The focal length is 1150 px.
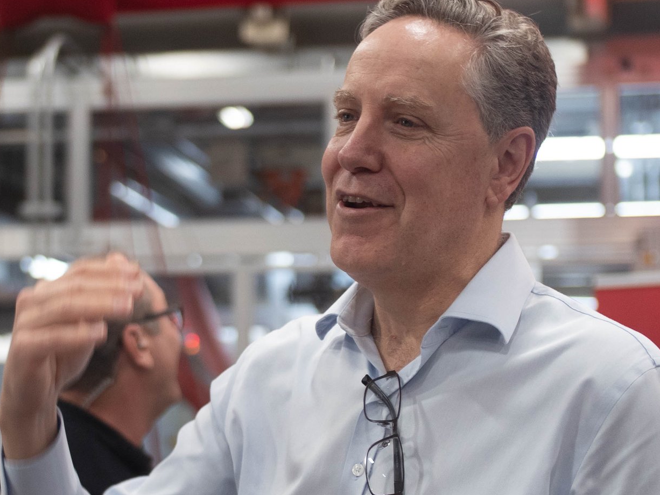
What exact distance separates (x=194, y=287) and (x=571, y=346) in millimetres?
4815

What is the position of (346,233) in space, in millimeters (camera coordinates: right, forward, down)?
(22, 1554, -17)

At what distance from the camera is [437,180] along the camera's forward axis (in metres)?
1.54

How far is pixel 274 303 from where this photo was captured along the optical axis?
20.0ft

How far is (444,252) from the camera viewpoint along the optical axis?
1562 mm

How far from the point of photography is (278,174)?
6820mm

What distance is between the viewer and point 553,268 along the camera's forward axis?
590cm

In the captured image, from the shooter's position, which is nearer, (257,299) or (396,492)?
(396,492)

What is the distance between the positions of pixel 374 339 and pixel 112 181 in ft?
16.9

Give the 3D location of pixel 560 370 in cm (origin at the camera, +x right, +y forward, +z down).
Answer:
(27, 138, 15)

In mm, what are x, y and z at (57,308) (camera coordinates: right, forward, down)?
(-310, 1294, 69)

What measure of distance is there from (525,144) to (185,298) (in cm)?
457

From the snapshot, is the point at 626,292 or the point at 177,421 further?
the point at 177,421

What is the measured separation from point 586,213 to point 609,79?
0.68 metres

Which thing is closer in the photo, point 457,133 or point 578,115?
point 457,133

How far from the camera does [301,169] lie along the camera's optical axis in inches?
268

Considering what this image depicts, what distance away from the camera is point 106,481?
7.02 feet

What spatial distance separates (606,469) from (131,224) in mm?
5149

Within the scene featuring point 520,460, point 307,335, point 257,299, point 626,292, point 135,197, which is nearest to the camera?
point 520,460

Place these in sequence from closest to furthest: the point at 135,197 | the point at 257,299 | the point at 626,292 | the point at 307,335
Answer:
the point at 307,335 < the point at 626,292 < the point at 257,299 < the point at 135,197

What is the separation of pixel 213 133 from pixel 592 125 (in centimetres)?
214

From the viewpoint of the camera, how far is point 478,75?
5.10 feet

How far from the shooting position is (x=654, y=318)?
14.0 ft
